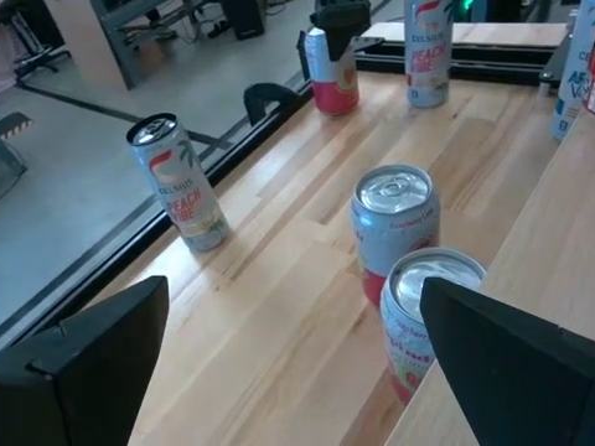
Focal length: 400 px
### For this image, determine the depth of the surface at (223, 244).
~18 inches.

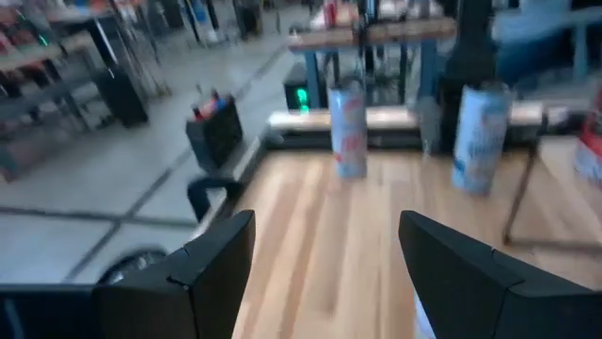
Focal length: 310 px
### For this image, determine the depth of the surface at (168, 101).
~148 inches.

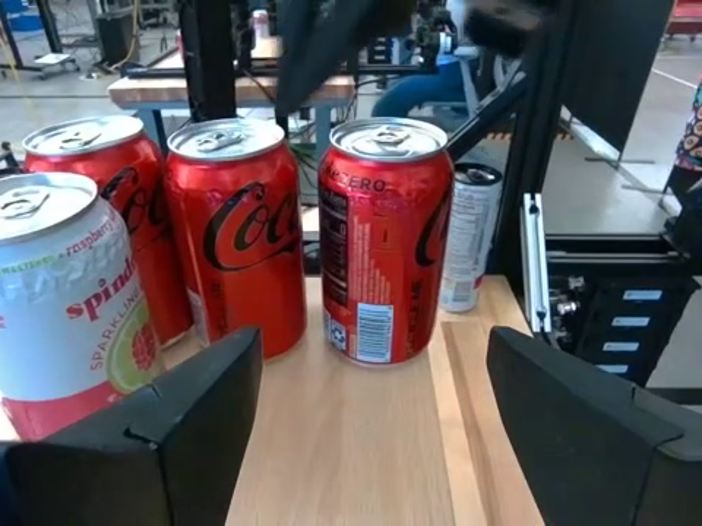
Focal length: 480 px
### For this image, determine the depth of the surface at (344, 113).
~64 inches.

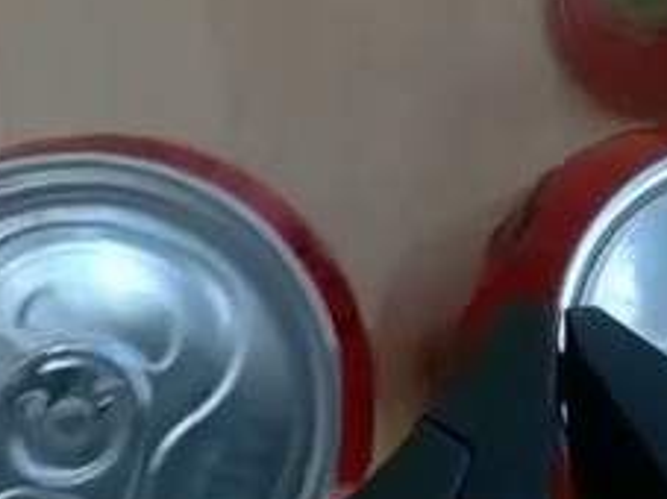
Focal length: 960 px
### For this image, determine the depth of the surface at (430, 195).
~9 inches.

